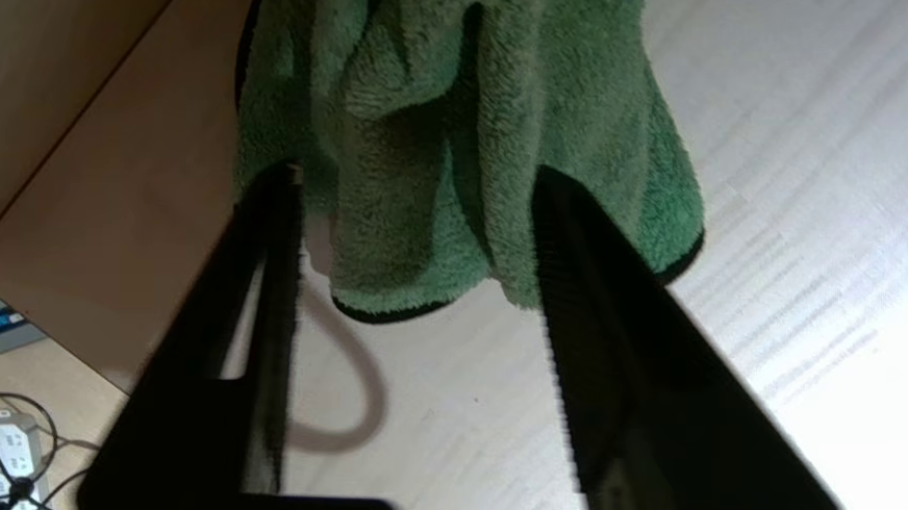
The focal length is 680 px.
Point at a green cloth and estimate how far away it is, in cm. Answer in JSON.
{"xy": [448, 68], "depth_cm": 14.2}
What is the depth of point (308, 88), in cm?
18.5
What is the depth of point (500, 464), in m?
0.257
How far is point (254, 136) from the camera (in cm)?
20.1
